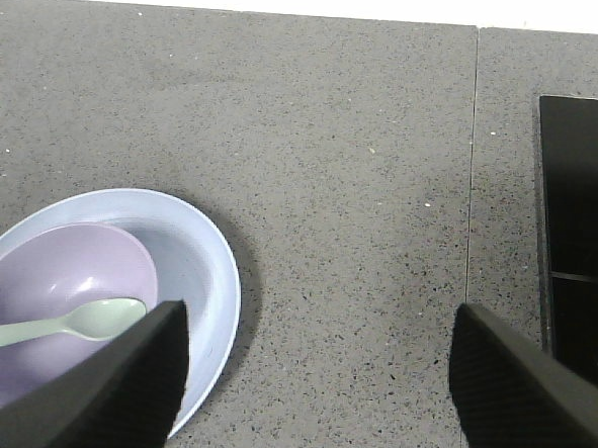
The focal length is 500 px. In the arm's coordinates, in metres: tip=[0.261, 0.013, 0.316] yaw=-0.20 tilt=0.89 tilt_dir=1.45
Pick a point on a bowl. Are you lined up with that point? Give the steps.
Bowl: at (66, 267)
Going straight down, the gripper lands at: (348, 445)
Error right in the picture ≈ -0.223 m
Error up in the picture ≈ 0.130 m
Picture right, in the arm's axes = (cos(yaw), sin(yaw)) = (cos(-0.20), sin(-0.20)) = (0.980, -0.199)
Picture up, in the arm's axes = (-sin(yaw), cos(yaw)) = (0.199, 0.980)
Move = error right × picture right + error up × picture up = -0.223 × (0.980, -0.199) + 0.130 × (0.199, 0.980) = (-0.193, 0.172) m
Goal = tip + move = (0.261, 0.013) + (-0.193, 0.172) = (0.068, 0.185) m
Length of the move = √((-0.193)² + 0.172²) = 0.259 m
Lined up (within 0.02 m)? 0.259 ≥ 0.02, so no
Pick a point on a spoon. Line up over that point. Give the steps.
Spoon: at (97, 320)
Going straight down, the gripper lands at: (348, 445)
Error right in the picture ≈ -0.186 m
Error up in the picture ≈ 0.085 m
Picture right, in the arm's axes = (cos(yaw), sin(yaw)) = (cos(-0.20), sin(-0.20)) = (0.980, -0.199)
Picture up, in the arm's axes = (-sin(yaw), cos(yaw)) = (0.199, 0.980)
Move = error right × picture right + error up × picture up = -0.186 × (0.980, -0.199) + 0.085 × (0.199, 0.980) = (-0.165, 0.120) m
Goal = tip + move = (0.261, 0.013) + (-0.165, 0.120) = (0.096, 0.133) m
Length of the move = √((-0.165)² + 0.120²) = 0.204 m
Lined up before the move (within 0.02 m)? 0.204 ≥ 0.02, so no
